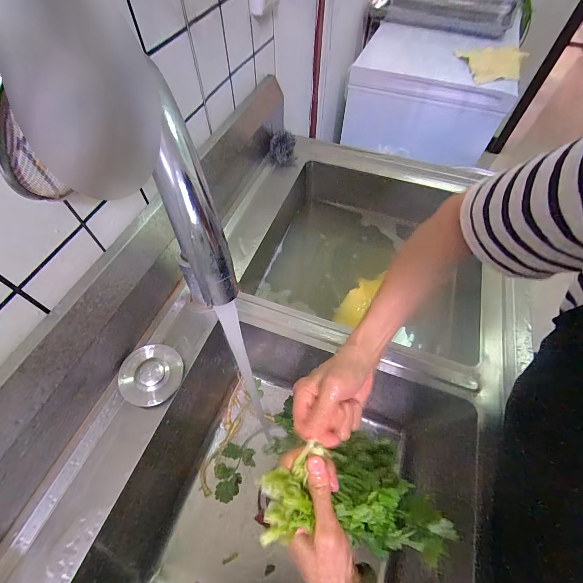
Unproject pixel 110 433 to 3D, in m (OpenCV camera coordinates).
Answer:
(-0.242, 0.190, 0.397)

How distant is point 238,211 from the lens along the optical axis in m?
0.618

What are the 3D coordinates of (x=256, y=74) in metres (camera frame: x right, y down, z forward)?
(-0.075, -0.465, 0.637)

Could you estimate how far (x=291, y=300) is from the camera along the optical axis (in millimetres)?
648

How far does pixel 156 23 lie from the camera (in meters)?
0.376

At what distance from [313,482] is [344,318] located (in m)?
0.394

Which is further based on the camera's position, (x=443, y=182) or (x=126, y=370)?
(x=443, y=182)

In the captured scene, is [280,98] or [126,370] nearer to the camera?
[126,370]

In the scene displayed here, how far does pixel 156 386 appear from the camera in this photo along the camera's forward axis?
1.360ft

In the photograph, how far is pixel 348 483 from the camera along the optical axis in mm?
300

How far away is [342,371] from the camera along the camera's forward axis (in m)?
0.308

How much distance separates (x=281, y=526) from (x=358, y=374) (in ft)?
0.485

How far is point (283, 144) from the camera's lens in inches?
27.49

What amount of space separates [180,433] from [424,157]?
1.525 metres

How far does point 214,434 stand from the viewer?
24.71 inches

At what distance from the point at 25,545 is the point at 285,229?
0.656 metres

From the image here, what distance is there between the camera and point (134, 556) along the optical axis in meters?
0.503

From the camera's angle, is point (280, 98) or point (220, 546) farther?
point (280, 98)

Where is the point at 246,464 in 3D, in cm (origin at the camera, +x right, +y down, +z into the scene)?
(-9.1, 34.7, 60.4)

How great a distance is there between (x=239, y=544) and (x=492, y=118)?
5.362ft

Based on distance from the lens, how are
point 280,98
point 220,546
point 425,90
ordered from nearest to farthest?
1. point 220,546
2. point 280,98
3. point 425,90

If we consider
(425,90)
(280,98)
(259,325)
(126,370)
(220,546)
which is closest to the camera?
(126,370)

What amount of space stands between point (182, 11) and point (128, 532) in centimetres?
80.5
